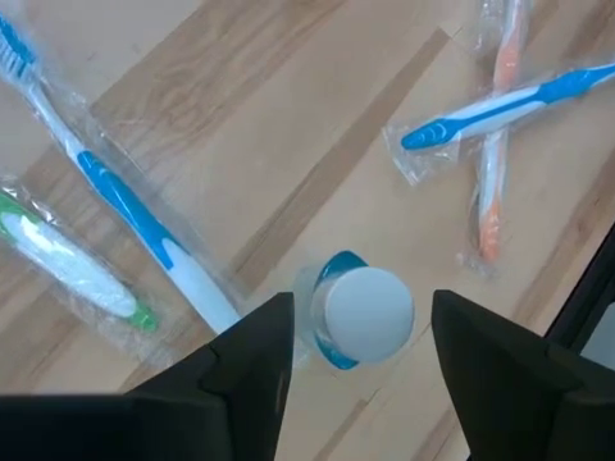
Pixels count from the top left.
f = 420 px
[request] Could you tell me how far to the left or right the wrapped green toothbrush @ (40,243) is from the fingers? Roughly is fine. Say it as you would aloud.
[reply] left: twelve centimetres
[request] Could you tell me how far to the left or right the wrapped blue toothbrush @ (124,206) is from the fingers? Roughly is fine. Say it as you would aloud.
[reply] left: nine centimetres
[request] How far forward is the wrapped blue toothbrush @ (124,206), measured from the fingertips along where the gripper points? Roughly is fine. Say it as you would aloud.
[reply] seven centimetres
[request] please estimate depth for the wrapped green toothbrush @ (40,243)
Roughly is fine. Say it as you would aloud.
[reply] sixteen centimetres
